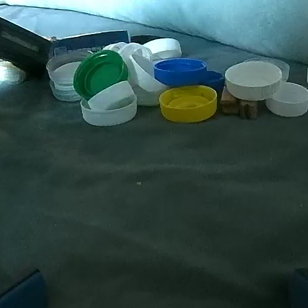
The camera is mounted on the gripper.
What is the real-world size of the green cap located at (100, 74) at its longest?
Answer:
Approx. 3.6 centimetres
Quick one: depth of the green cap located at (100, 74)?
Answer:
Approx. 22.6 centimetres
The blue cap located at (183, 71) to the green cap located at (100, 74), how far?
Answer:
Approx. 5.2 centimetres
